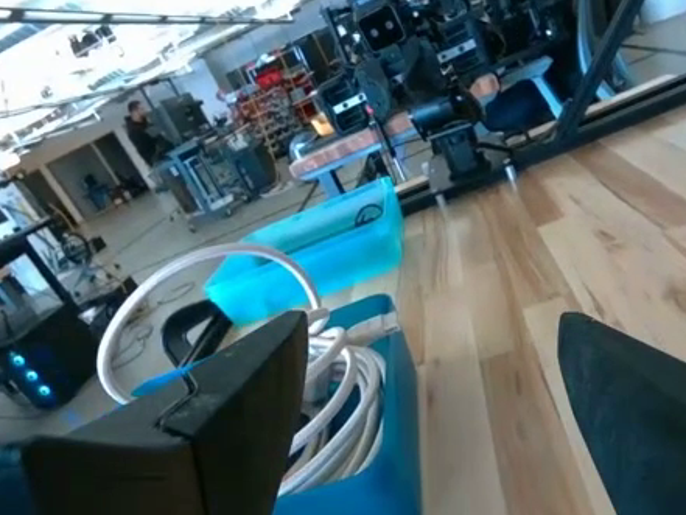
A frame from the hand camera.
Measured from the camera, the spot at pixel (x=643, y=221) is 445 millimeters away.
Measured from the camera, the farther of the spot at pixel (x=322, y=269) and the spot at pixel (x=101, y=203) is the spot at pixel (x=101, y=203).
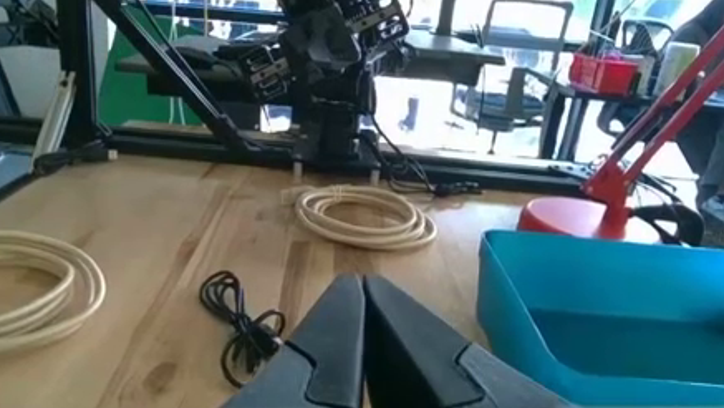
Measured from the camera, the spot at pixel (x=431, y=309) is 461 millimeters away.
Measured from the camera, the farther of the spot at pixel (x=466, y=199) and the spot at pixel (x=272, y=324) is the spot at pixel (x=466, y=199).
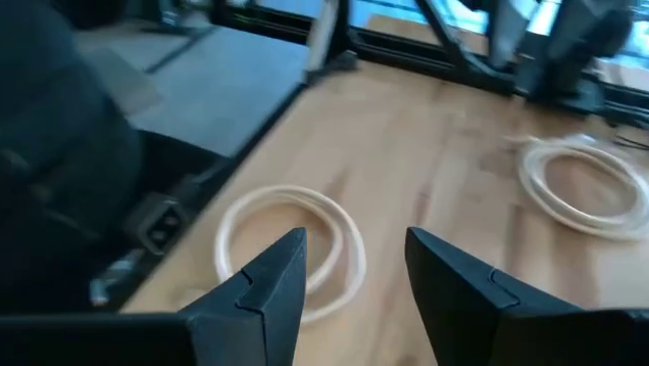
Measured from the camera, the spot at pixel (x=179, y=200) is 334 millimeters away.
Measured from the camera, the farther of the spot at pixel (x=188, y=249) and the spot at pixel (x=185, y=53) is the spot at pixel (x=185, y=53).
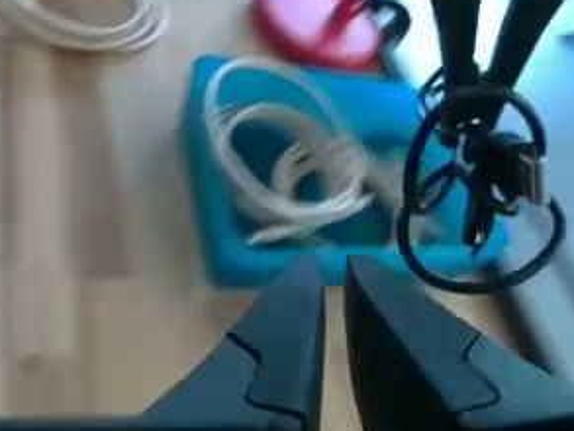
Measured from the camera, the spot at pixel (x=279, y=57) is 658 millimeters away.
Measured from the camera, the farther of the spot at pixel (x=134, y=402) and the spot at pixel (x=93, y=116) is the spot at pixel (x=93, y=116).
